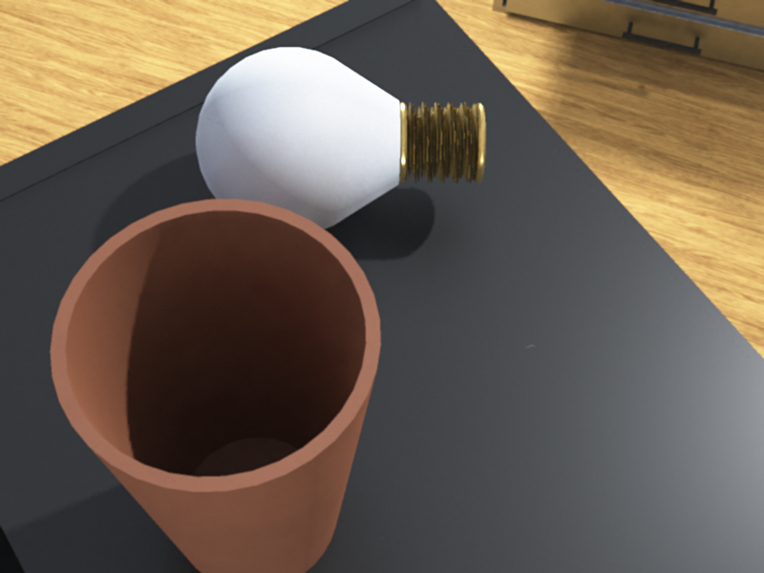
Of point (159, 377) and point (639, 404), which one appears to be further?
point (639, 404)

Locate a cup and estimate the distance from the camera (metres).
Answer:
(222, 377), 0.301 metres

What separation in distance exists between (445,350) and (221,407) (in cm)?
7.6

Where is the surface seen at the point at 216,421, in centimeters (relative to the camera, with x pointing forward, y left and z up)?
(31.7, 4.6, -3.8)

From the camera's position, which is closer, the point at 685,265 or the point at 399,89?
the point at 399,89

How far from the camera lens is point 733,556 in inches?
12.64

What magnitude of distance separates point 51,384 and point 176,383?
0.070 meters

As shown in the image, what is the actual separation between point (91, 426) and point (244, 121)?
13.2 centimetres

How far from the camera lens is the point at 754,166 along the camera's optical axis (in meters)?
1.928

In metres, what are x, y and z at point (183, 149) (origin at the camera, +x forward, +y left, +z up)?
(0.387, 0.068, 0.047)

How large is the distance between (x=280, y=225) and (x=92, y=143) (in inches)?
6.46

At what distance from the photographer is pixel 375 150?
1.106 ft

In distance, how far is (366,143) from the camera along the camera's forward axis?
13.18 inches

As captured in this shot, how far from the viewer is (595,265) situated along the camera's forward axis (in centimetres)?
36.8

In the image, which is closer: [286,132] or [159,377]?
[159,377]

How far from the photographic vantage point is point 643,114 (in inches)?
77.91

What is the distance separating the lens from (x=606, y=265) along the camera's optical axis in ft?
1.206

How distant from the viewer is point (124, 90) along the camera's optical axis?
197.9 cm
